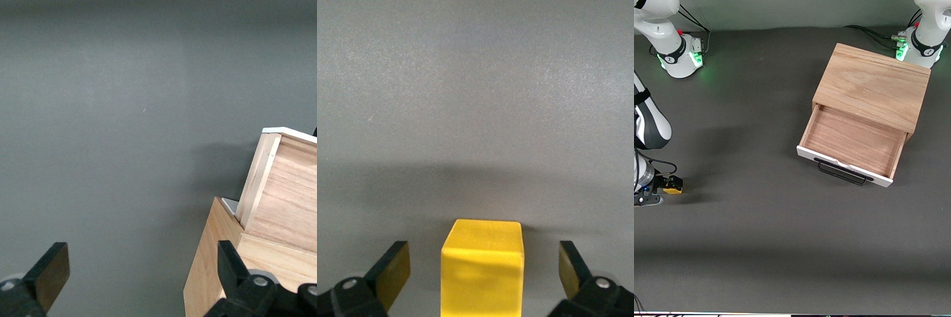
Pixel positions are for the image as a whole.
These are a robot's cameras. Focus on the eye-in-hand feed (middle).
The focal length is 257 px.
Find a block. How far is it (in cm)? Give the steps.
Location: (482, 269)
Edges: (440, 268), (524, 268)
Span in pixels = 524 - 440 = 84 px
Physical span ≈ 4.6 cm
Distance from the camera = focal length · physical span / span in pixels = 257 · 4.6 / 84 = 14.1 cm
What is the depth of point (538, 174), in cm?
19.1
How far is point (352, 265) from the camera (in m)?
0.202
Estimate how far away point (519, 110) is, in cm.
18.6
